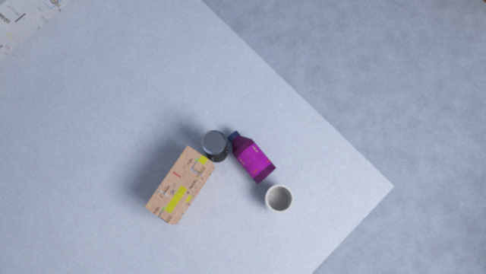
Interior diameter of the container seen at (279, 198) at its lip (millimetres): 54
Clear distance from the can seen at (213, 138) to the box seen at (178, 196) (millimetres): 8
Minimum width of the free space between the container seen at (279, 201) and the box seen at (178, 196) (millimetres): 135
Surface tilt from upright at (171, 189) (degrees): 90
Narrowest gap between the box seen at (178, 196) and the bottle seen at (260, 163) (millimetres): 50
